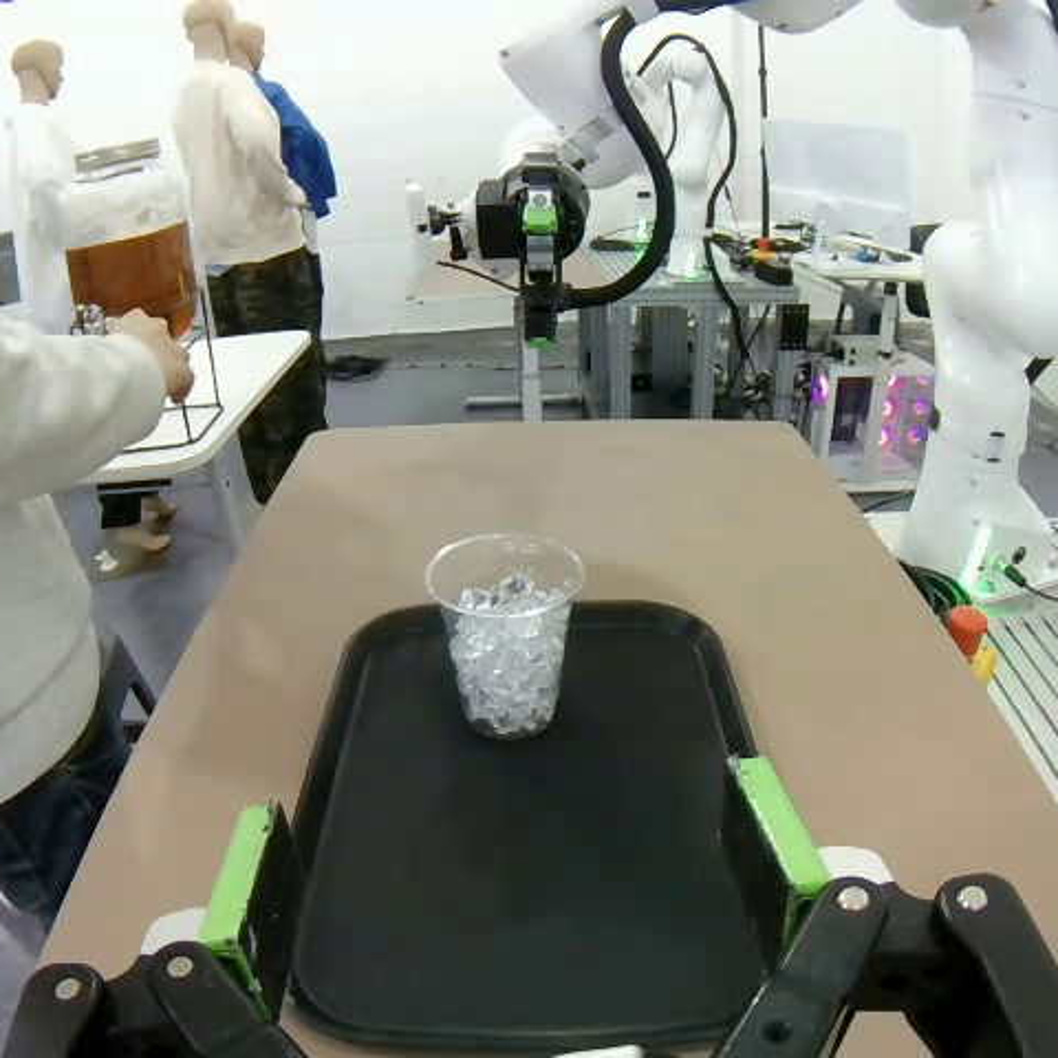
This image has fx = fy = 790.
To grasp the cup at (x=503, y=640), what opening width is needed? Round it. About 7cm
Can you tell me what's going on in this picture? A black gripper with green-edged fingers reaches over a dark tray holding a clear cup of ice, with white robot arms and several figures around the room.
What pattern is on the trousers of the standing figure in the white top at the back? The trousers have a dark camouflage pattern.
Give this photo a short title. Robot gripper at a tray
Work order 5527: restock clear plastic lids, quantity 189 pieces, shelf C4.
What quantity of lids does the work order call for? 189 pieces
